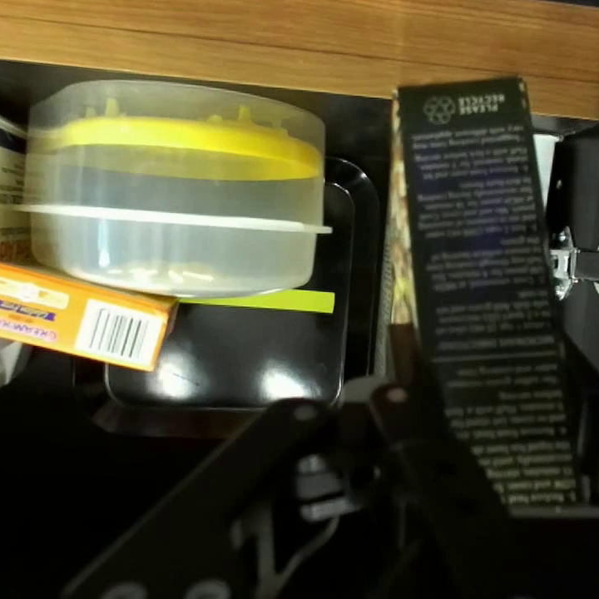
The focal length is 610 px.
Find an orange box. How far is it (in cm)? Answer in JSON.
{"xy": [66, 314], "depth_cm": 33.9}
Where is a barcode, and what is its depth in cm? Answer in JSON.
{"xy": [123, 334], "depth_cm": 34.8}
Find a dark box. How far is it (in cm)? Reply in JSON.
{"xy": [490, 274], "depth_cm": 14.1}
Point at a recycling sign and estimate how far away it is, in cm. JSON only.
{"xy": [438, 109], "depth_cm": 15.2}
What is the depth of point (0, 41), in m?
0.28
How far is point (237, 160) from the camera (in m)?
0.33
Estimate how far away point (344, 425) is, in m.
0.12
